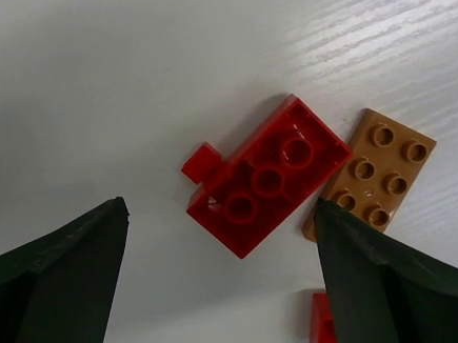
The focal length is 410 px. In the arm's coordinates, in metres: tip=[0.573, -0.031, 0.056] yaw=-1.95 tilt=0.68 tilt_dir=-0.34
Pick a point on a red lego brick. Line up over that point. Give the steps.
Red lego brick: at (244, 197)
Going straight down, the gripper lands at: (222, 194)
Error right in the image ≈ 0.009 m
Error up in the image ≈ -0.002 m
Image right, in the arm's axes = (cos(yaw), sin(yaw)) = (cos(-1.95), sin(-1.95)) = (-0.370, -0.929)
Image up, in the arm's axes = (-sin(yaw), cos(yaw)) = (0.929, -0.370)
Move = error right * image right + error up * image up = 0.009 * (-0.370, -0.929) + (-0.002) * (0.929, -0.370) = (-0.005, -0.008) m
Goal = tip + move = (0.573, -0.031) + (-0.005, -0.008) = (0.568, -0.039) m
Length of the move = sqrt((-0.005)^2 + (-0.008)^2) = 0.009 m
Lined up to begin with (within 0.02 m)? 0.009 < 0.02, so yes
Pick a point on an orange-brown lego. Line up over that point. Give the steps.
Orange-brown lego: at (371, 186)
Going straight down, the gripper lands at: (222, 194)
Error right in the image ≈ 0.064 m
Error up in the image ≈ 0.000 m
Image right, in the arm's axes = (cos(yaw), sin(yaw)) = (cos(-1.95), sin(-1.95)) = (-0.370, -0.929)
Image up, in the arm's axes = (-sin(yaw), cos(yaw)) = (0.929, -0.370)
Move = error right * image right + error up * image up = 0.064 * (-0.370, -0.929) + 0.000 * (0.929, -0.370) = (-0.024, -0.059) m
Goal = tip + move = (0.573, -0.031) + (-0.024, -0.059) = (0.549, -0.090) m
Length of the move = sqrt((-0.024)^2 + (-0.059)^2) = 0.064 m
Lined up to begin with (within 0.02 m)? 0.064 >= 0.02, so no
